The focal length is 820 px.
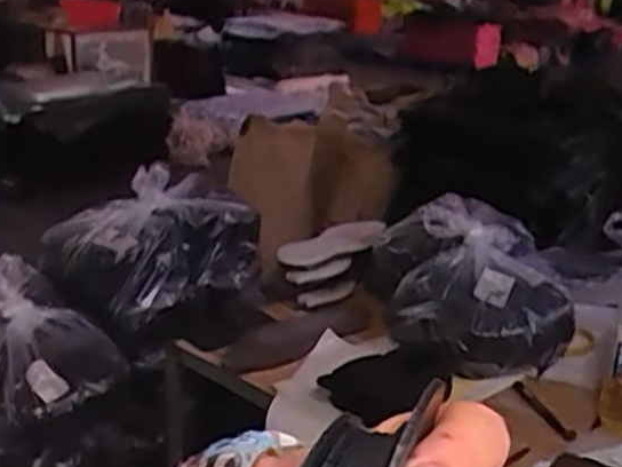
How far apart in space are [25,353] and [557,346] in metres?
0.87

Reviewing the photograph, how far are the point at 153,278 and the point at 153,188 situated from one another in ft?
0.59

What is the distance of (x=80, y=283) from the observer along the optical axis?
61.45 inches

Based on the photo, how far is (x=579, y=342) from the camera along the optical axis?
138.7cm

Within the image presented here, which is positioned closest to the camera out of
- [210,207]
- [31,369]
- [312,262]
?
[31,369]

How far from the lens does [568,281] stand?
144.4cm

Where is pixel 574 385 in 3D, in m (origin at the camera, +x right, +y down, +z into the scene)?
(0.421, 0.242, 1.289)

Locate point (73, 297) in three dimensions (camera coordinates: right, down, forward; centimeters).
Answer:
(-44.7, 12.0, 157.1)

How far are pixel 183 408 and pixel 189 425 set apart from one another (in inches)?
1.37

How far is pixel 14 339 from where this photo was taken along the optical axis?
1.40 metres

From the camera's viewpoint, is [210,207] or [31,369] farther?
[210,207]

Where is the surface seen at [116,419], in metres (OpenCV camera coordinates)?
(-0.361, 0.345, 1.542)

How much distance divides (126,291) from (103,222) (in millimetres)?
134

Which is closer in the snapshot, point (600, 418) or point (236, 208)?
point (600, 418)

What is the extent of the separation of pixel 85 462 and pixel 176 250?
0.41m

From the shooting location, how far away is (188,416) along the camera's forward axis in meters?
1.54

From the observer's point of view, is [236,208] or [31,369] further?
[236,208]

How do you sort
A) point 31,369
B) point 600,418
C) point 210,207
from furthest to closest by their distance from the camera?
point 210,207 > point 31,369 > point 600,418

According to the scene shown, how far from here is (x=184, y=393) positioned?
1.54m

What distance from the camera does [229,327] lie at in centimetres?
152.6

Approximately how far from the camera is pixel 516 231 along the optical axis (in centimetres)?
142.1

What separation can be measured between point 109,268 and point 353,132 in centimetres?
154.4

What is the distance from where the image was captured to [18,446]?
1.43 meters
